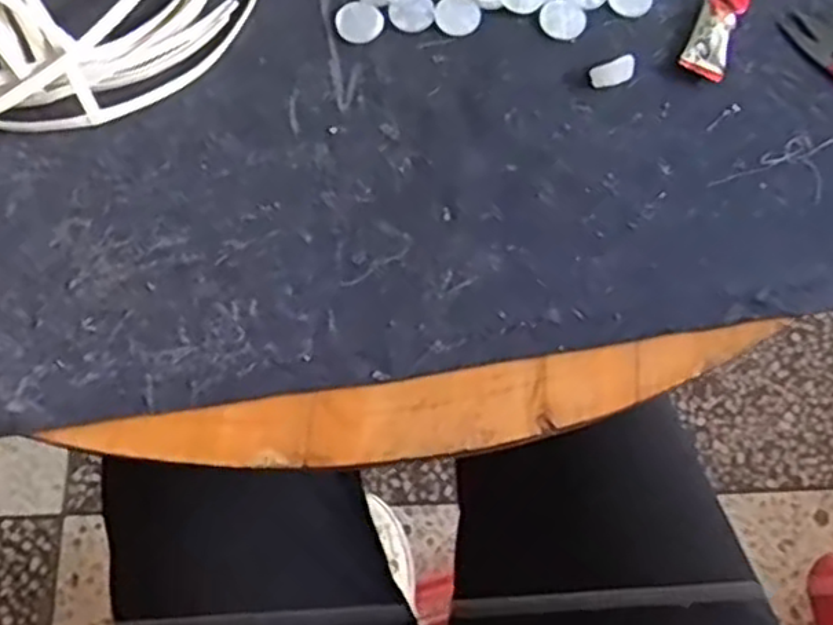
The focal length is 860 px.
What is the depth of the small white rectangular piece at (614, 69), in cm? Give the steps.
Endpoints: (589, 82), (635, 64)
Physical size ≈ 2.7 cm
Size in pixels = sqrt((635 - 589)^2 + (82 - 64)^2) = 49 px
Distance from the camera = focal length * physical size / size in pixels = 860 * 2.7 / 49 = 47.4 cm
